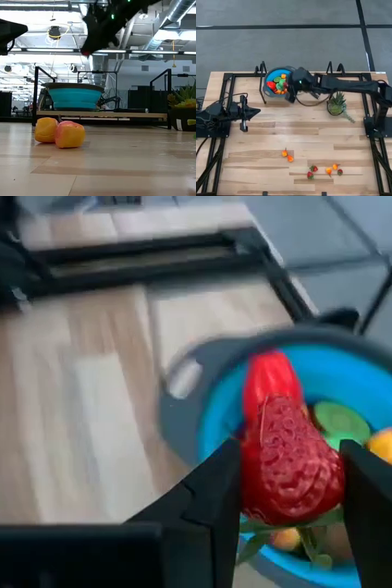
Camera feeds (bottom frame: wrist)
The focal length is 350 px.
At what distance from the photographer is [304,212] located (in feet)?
7.225

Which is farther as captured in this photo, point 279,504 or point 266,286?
point 266,286

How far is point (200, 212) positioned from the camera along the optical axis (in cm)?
57.5

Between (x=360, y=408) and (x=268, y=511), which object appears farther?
(x=360, y=408)

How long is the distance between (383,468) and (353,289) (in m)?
1.976

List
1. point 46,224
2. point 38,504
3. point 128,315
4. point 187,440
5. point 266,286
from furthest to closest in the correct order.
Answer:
1. point 46,224
2. point 266,286
3. point 128,315
4. point 38,504
5. point 187,440

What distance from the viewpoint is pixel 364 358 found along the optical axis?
275mm

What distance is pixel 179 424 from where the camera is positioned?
22.5 centimetres

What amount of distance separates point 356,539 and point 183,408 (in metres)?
0.159

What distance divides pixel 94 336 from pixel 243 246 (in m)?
0.248

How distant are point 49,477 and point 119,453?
6.1 centimetres

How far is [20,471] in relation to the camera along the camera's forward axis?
1.125 feet

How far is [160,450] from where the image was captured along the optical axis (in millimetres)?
355

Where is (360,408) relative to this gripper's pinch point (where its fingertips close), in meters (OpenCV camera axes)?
(0.112, -0.005, 0.182)

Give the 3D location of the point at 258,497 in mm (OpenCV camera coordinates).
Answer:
(15, 26, 85)

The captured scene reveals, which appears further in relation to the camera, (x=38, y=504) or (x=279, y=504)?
(x=38, y=504)

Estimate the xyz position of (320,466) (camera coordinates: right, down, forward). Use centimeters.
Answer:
(3.1, 1.9, 8.4)

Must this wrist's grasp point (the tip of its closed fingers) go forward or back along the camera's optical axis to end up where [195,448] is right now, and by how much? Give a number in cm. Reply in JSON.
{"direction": "forward", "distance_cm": 11.0}

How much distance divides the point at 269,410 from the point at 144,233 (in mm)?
502

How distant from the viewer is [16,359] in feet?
1.355

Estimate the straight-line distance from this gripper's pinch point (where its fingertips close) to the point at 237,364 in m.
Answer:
0.163

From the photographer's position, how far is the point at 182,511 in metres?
0.064

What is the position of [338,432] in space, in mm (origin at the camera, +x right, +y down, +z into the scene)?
(114, 33, 267)

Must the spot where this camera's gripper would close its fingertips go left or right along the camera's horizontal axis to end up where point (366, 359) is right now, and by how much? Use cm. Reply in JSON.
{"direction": "right", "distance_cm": 11.1}

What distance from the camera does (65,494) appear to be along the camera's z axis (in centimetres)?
33.1

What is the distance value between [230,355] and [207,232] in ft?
1.143

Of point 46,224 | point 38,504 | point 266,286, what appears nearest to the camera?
point 38,504
